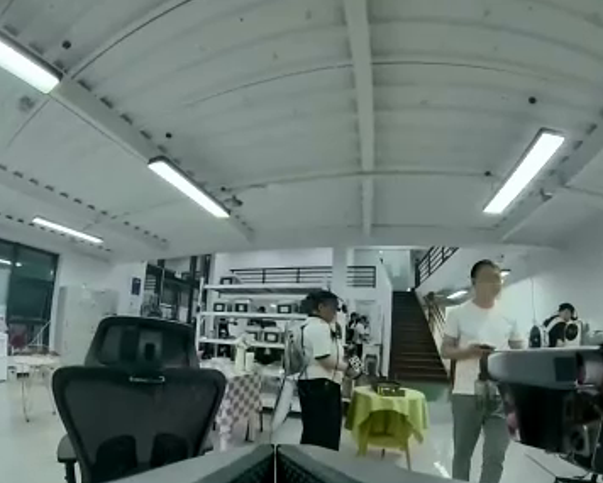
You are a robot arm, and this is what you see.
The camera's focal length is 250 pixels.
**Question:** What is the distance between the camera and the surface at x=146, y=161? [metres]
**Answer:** 2.285

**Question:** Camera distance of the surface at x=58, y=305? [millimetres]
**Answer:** 3652

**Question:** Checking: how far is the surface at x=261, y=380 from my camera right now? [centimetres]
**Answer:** 232.6

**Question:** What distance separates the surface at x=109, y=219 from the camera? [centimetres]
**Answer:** 373.8

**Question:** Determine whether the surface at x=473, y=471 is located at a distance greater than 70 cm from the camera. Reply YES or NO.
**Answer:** YES

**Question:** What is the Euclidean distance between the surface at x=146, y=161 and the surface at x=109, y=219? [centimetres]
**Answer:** 227.0

